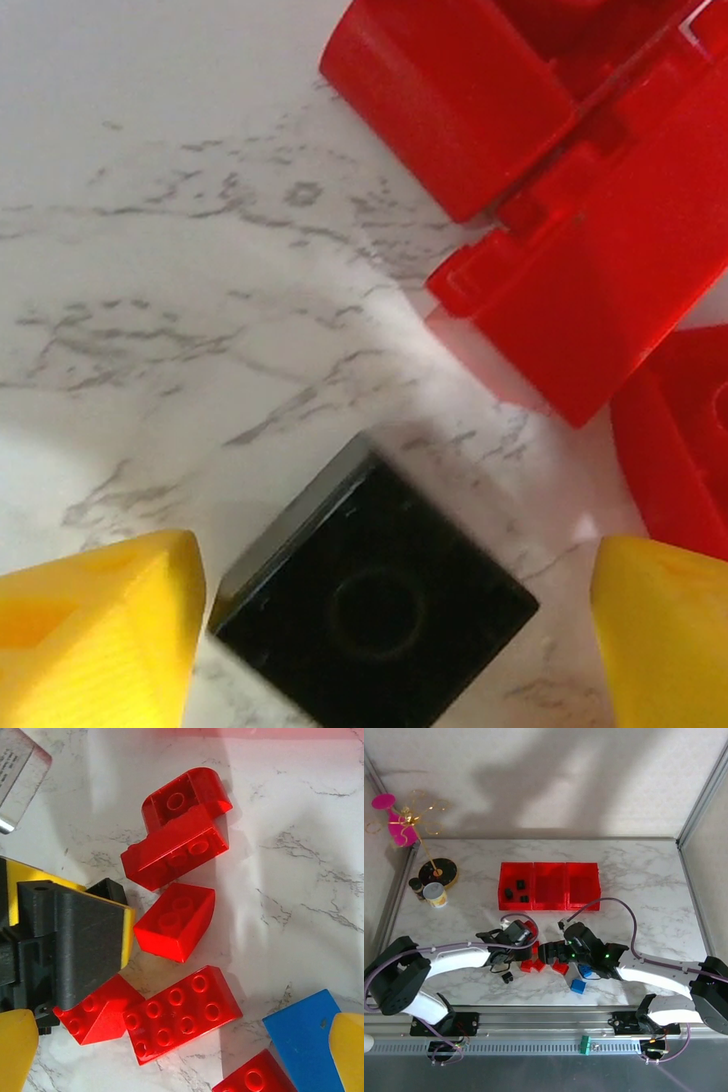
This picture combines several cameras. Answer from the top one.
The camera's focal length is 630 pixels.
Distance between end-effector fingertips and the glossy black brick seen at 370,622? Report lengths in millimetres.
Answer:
12 millimetres
